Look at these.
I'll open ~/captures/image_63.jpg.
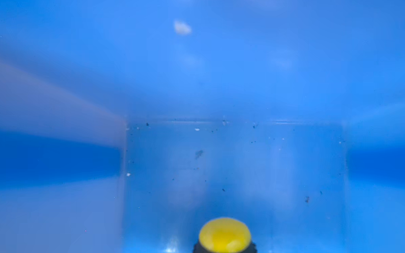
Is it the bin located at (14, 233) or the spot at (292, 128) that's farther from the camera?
spot at (292, 128)
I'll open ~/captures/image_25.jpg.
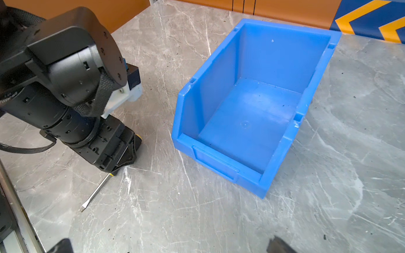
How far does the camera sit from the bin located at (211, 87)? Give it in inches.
13.7
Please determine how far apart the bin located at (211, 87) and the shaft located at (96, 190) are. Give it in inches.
10.4
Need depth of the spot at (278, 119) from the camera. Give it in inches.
15.0
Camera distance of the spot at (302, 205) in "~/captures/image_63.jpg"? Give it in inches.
4.6
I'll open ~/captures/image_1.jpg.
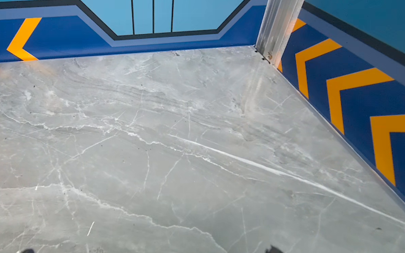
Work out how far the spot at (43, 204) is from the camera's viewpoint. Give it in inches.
7.1
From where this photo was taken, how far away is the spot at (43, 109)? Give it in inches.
10.4
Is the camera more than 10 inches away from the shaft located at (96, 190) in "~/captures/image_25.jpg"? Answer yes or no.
Yes
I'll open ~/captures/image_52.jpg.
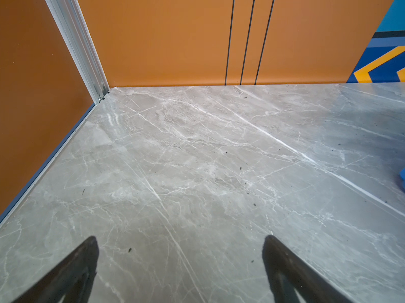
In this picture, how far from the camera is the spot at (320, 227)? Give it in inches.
7.7
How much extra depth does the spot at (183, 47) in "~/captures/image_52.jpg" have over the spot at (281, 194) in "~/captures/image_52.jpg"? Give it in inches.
6.5
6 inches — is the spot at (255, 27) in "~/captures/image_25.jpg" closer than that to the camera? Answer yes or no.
No
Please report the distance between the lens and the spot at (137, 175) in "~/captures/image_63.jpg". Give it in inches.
5.1
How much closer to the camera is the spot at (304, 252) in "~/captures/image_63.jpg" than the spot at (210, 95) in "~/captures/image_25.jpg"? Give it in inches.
9.5
